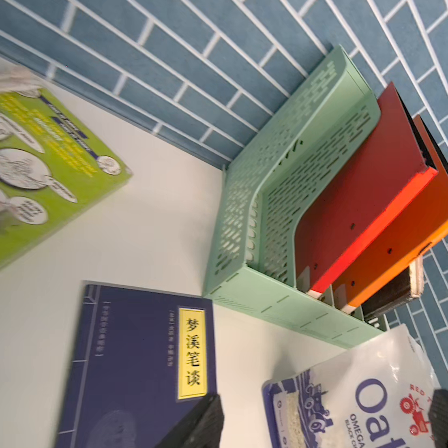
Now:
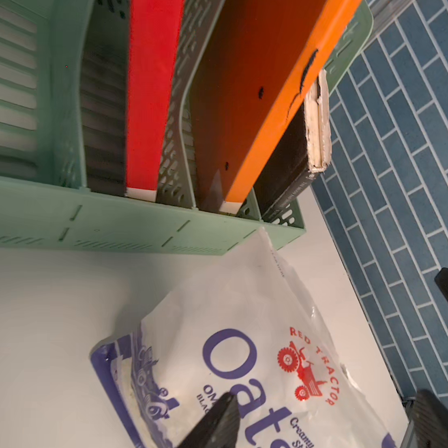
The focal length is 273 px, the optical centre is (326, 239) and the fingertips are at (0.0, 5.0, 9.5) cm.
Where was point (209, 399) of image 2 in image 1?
[352, 424]
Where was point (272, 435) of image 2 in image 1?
out of view
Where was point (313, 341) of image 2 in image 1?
[426, 393]
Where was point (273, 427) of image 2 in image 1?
out of view
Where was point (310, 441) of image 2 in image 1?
out of view
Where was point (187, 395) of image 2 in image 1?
[339, 419]
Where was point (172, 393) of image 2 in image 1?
[331, 414]
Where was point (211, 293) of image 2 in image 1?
[369, 355]
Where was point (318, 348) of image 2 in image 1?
[429, 398]
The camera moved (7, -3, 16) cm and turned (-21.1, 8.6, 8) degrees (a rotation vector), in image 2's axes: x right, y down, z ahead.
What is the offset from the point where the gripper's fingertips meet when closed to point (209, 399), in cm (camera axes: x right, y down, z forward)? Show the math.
Match in image 1: (352, 424)
Lens distortion: small
Without the rotation = (352, 424) rotated by (21.1, -8.6, -8) degrees = (325, 300)
Shift in x = 325 - 209 = 116 px
Pixels from centre = 325 - 326 = -1 px
Depth = (focal length * move right - pixels from centre * move ahead) / shift = (273 * 7 - (-1) * 16) / 116 = (1911 - (-16)) / 116 = 1927 / 116 = 16.6 cm
Right of the camera ~ -7.1 cm
Down from the camera ~ 9.0 cm
From the fingertips = (right, down, depth) - fingertips = (-7.1, 9.0, 16.6) - (0.0, 5.0, 9.5) = (-7.1, 4.0, 7.1) cm
Is that point where the fingertips would close? no
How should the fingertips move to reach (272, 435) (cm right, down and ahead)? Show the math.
Match in image 1: out of view, so can't triangulate
Depth ~ 16.0 cm
Right of the camera ~ -3.1 cm
Down from the camera ~ 10.7 cm
From the fingertips = (right, down, depth) - fingertips = (-3.1, 10.7, 16.0) - (0.0, 5.0, 9.5) = (-3.1, 5.7, 6.5) cm
Is that point where the fingertips would close? no
